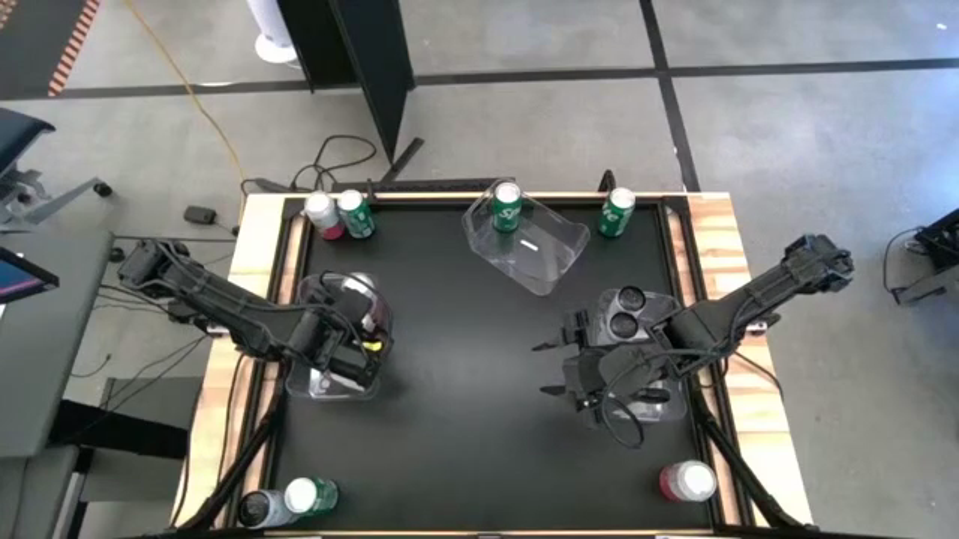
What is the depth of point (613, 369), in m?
0.604
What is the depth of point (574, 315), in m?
0.706
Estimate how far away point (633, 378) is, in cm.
58.9
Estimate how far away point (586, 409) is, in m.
0.701
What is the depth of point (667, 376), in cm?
65.7
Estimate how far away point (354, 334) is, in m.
0.848
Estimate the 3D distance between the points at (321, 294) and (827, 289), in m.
0.805
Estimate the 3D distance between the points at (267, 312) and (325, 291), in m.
0.183
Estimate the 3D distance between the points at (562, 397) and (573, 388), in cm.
8.8
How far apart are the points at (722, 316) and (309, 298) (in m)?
0.678
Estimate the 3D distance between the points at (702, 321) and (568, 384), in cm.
19.6
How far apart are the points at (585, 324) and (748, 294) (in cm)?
22.2
